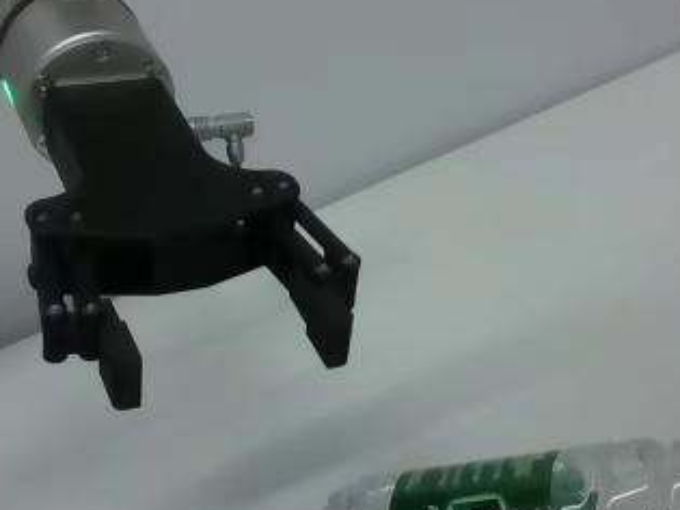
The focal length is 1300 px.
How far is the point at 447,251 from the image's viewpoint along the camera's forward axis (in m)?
0.77

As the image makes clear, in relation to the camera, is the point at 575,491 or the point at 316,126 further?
the point at 316,126

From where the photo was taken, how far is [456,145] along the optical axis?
0.96 m

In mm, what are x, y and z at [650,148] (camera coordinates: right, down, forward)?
(192, -66, 810)

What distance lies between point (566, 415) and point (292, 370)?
0.18 meters

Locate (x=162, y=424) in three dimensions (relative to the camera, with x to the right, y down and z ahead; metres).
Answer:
(-0.092, 0.089, 0.681)

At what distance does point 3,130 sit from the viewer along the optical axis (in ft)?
2.80

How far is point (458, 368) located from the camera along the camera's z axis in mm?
624

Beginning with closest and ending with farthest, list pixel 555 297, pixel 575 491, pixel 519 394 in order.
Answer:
pixel 575 491 → pixel 519 394 → pixel 555 297

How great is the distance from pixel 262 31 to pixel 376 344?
0.30m

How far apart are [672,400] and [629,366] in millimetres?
42

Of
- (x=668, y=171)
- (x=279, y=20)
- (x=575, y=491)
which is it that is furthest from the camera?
(x=279, y=20)

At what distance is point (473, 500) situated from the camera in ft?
1.32

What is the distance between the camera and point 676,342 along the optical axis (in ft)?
1.88

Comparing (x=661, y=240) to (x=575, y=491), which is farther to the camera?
(x=661, y=240)

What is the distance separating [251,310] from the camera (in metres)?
0.79

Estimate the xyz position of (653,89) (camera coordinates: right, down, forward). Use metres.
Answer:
(0.219, -0.116, 0.919)

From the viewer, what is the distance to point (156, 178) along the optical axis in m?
0.43

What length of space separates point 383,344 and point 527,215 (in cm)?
15.4

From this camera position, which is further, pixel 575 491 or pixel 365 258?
pixel 365 258

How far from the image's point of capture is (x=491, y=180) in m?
0.86

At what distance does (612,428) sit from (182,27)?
1.518 feet

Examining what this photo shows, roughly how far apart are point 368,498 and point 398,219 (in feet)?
1.43
